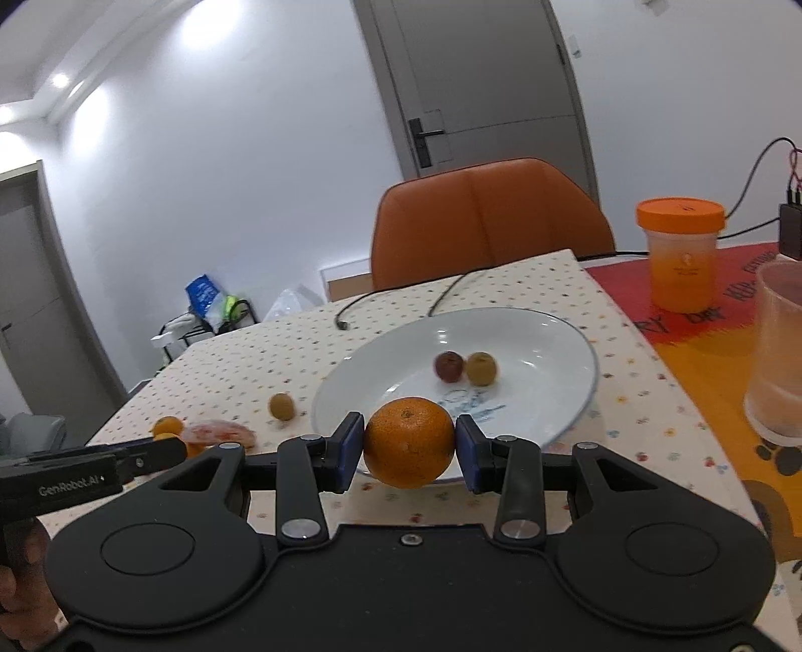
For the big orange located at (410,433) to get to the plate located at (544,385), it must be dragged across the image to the right.
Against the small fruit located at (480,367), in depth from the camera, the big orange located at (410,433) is closer.
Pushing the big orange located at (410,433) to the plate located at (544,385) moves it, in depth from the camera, farther
